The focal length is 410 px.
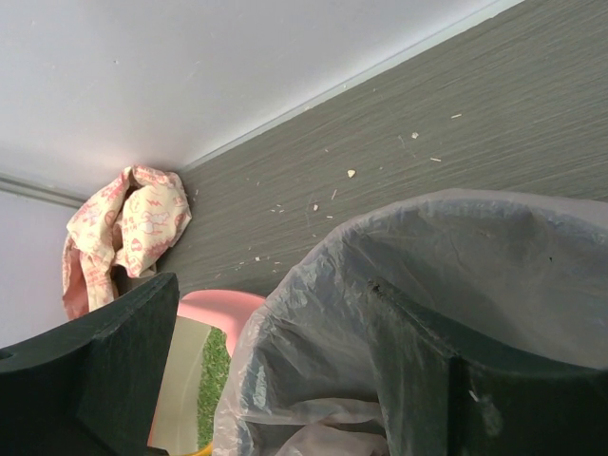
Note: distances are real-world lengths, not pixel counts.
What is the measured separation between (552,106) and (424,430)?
0.41 m

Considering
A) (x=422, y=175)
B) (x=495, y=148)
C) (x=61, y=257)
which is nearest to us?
(x=495, y=148)

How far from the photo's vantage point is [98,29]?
48.5cm

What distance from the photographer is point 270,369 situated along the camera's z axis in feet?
0.77

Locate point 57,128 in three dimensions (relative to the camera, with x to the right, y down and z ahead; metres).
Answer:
(-0.421, -0.170, 0.673)

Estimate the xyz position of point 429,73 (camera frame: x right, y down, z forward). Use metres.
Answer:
(0.149, -0.184, 0.501)

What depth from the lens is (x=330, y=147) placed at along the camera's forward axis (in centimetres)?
57.6

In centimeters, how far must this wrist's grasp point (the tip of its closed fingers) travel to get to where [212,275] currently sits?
55.0

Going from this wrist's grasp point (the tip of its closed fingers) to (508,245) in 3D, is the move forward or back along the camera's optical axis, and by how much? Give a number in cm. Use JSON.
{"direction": "forward", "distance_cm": 2.9}

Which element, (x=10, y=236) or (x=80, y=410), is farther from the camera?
(x=10, y=236)

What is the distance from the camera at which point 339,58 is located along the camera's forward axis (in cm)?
55.7

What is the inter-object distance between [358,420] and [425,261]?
0.11 meters

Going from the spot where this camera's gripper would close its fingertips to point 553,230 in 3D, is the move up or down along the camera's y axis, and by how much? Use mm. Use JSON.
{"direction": "up", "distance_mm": 19}

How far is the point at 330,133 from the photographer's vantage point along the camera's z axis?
0.58 meters

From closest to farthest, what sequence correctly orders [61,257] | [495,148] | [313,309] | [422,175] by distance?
[313,309] < [495,148] < [422,175] < [61,257]

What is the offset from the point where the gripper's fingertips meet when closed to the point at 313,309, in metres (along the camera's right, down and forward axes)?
(0.018, 0.024, 0.075)

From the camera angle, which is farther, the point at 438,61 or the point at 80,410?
the point at 438,61

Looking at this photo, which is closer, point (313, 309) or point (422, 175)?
point (313, 309)

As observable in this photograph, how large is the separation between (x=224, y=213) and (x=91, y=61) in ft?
0.97

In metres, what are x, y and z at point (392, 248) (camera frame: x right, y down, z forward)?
(0.044, 0.010, 0.207)

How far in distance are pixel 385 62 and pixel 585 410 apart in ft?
1.83

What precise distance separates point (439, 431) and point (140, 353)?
76 mm

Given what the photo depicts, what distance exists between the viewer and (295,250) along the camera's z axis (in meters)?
0.57

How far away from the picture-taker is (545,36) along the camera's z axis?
42.8 cm

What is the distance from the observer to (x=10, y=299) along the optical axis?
79.5 cm

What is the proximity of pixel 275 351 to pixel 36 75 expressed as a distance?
55.7cm

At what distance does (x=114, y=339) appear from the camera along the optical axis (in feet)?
0.29
